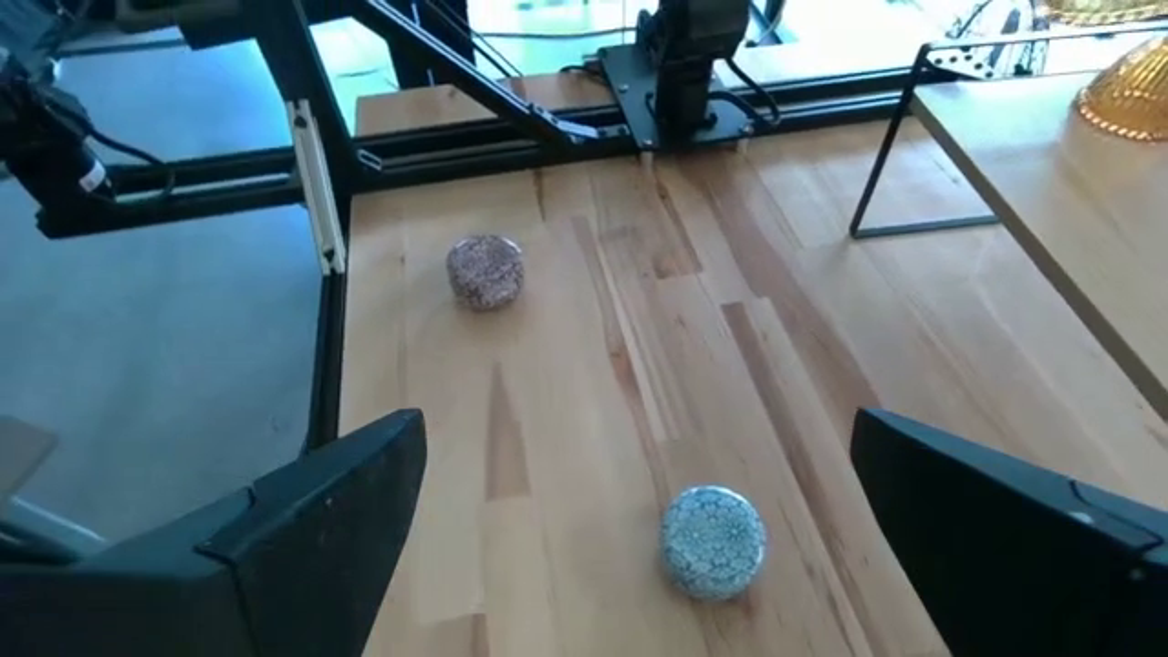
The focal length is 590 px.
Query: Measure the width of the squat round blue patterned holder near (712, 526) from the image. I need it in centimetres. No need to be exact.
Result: 6 centimetres
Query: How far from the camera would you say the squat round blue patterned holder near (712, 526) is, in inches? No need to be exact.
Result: 14 inches
